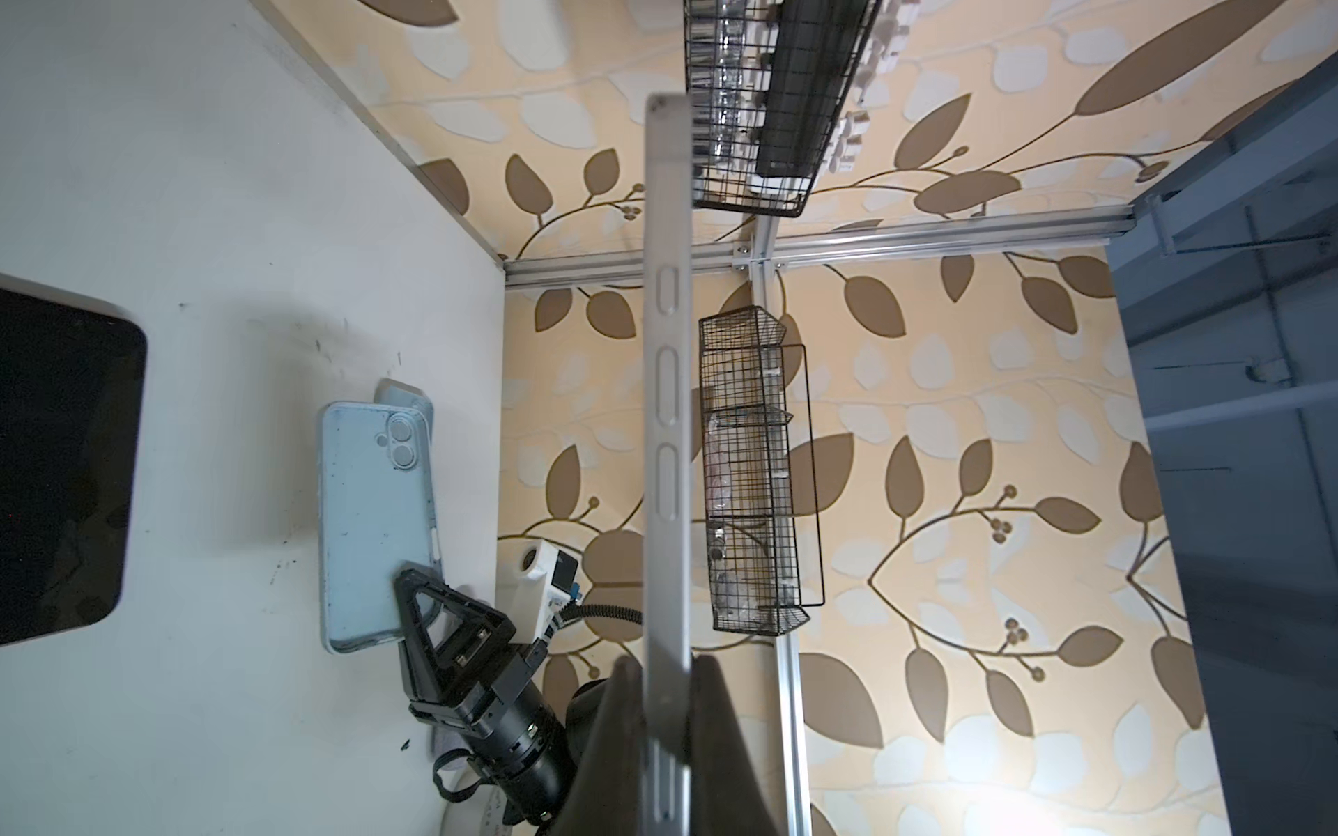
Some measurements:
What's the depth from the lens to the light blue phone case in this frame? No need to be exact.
33cm.
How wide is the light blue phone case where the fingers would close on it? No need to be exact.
8cm.
